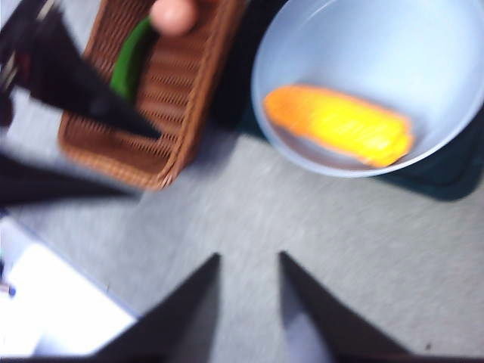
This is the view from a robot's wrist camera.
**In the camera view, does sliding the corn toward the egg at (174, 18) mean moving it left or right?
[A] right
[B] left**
[B]

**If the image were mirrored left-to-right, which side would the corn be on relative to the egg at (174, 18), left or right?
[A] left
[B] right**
[A]

